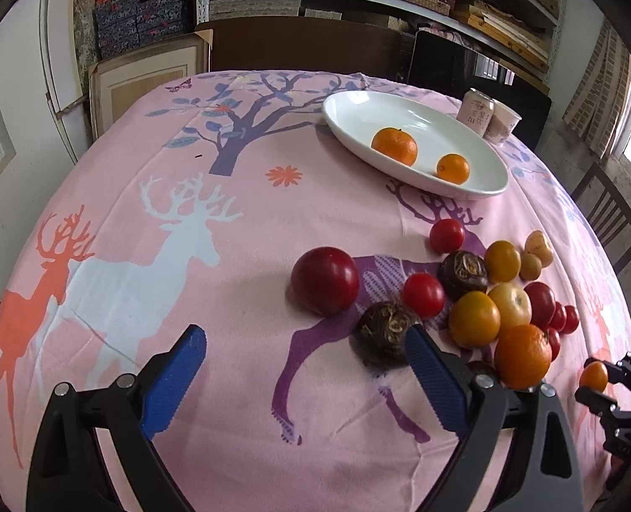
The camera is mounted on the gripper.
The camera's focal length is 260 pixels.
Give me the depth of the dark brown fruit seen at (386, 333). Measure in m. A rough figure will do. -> 0.13 m
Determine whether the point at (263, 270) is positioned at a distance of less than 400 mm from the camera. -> yes
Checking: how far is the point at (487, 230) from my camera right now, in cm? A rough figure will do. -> 22 cm
